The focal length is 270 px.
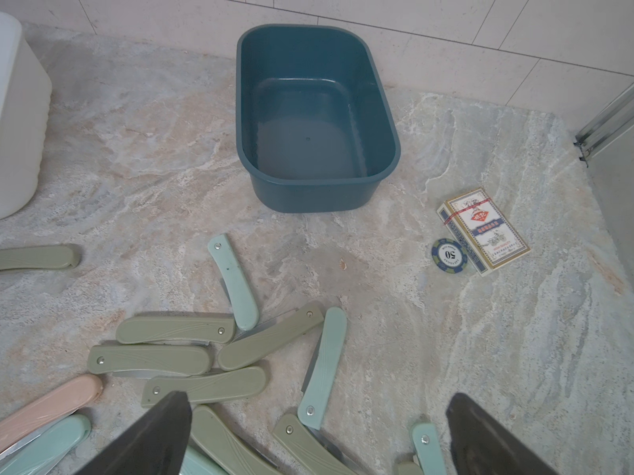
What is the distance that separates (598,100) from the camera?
16.54 inches

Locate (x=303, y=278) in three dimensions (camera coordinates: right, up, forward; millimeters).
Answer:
(-14, -40, 278)

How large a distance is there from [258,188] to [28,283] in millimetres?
231

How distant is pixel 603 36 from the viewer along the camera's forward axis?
35.9 centimetres

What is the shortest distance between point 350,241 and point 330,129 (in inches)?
6.33

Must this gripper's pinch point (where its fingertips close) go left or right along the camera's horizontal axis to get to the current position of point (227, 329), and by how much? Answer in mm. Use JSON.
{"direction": "left", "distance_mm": 84}

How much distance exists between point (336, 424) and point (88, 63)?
54.9 cm

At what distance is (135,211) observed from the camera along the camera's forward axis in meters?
0.294

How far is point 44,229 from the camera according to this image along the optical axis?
27.5 cm

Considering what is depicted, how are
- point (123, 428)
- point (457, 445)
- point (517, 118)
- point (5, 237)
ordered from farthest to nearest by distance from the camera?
point (517, 118)
point (5, 237)
point (123, 428)
point (457, 445)

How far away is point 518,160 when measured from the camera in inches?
15.24

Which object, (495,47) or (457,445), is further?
(495,47)

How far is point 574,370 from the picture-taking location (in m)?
0.259

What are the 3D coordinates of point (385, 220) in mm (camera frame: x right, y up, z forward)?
(81, 18, 318)

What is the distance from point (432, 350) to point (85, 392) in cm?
30.3

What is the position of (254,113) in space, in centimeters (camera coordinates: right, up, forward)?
(-8.5, 15.6, 36.8)

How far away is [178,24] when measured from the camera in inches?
16.10

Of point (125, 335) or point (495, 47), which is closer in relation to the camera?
point (125, 335)

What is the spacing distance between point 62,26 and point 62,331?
0.464m

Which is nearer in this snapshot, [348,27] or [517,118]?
[348,27]

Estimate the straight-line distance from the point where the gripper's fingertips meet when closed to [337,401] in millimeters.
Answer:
160

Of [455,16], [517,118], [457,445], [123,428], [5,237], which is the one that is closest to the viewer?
[457,445]

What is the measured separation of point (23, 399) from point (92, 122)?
0.978 feet

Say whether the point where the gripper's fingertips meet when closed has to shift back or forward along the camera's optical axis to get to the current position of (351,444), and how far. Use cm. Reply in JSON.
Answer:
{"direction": "forward", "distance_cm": 12.3}

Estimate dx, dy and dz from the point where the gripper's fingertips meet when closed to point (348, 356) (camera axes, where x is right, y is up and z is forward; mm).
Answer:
(29, -51, 156)

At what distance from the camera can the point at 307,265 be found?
11.19 inches

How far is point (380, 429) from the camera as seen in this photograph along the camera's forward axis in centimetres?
22.2
